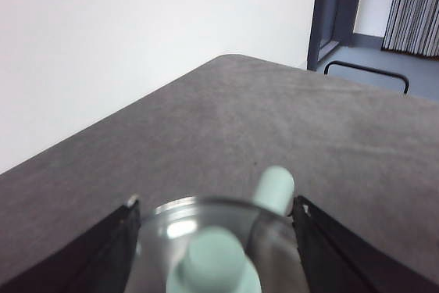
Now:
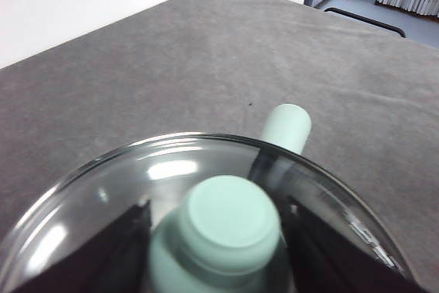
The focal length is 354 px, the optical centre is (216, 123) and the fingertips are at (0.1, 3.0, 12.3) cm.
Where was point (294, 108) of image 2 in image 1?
[280, 170]
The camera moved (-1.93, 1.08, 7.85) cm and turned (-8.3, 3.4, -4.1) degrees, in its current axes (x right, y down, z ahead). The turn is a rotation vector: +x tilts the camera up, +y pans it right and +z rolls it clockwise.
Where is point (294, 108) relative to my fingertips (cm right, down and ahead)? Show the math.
Match in image 1: (280, 170)
Lens distortion: small
Without the rotation = (280, 170) rotated by (8.3, -3.4, 4.1) degrees = (256, 122)
Disparity in x = 256 - 294 = -38 px
Pixels from centre = 256 - 216 = 40 px
Depth = (focal length · move right - pixels from centre · move ahead) / disparity = (354 · (-1.93) - 40 · 7.85) / (-38) = (-683.22 - 314) / (-38) = -997.22 / (-38) = 26.2 cm
Right of the camera = (x - centre x) · depth / focal length = (294 - 216) · 26.2 / 354 = 5.8 cm
Down from the camera = (y - centre y) · depth / focal length = (108 - 123) · 26.2 / 354 = -1.1 cm
Offset = (right, down, depth) - fingertips = (5.8, -1.1, 26.2) - (0.1, 3.0, 12.3) = (5.7, -4.1, 13.9) cm
Between the fingers? no
